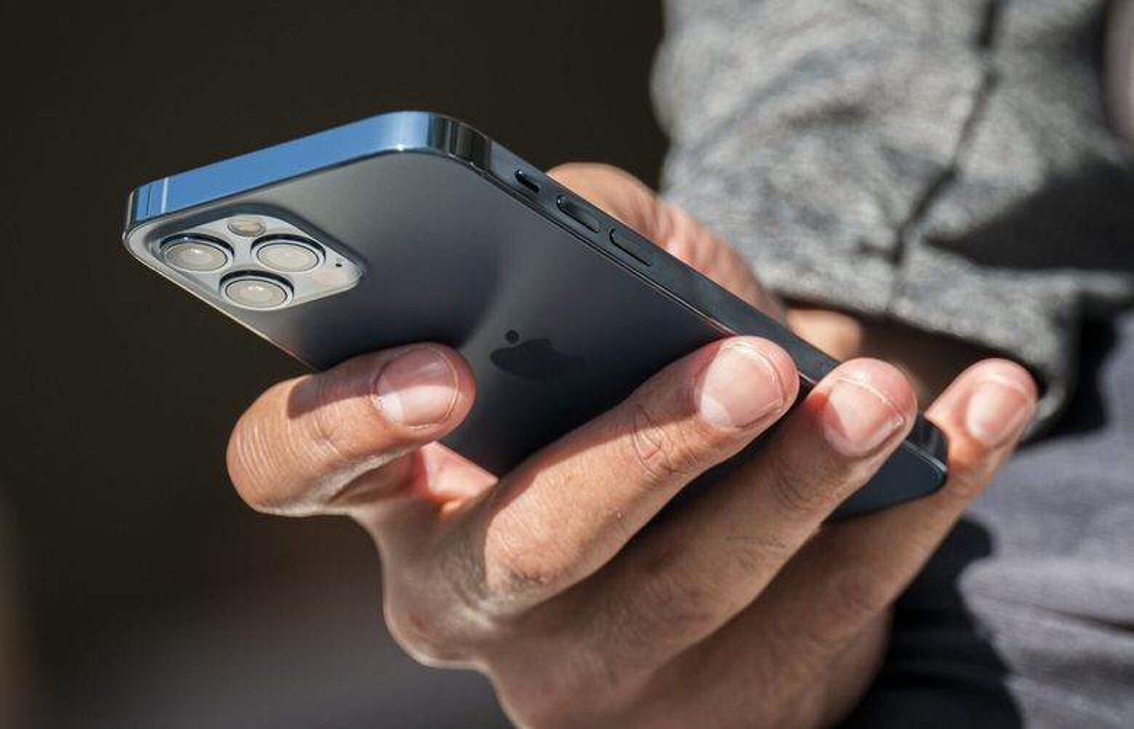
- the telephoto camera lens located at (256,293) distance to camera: 394 mm
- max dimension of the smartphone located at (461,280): 164 mm
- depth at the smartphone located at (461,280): 392 mm
